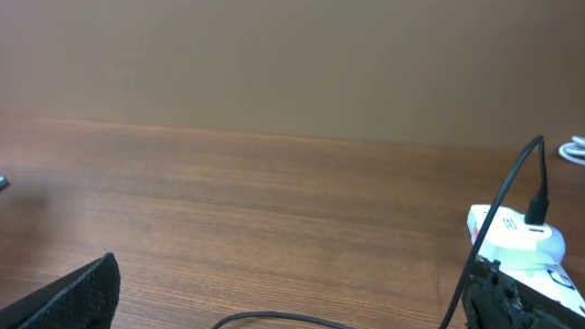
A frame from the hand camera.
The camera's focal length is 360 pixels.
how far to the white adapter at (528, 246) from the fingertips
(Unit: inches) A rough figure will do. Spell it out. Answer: Twelve inches
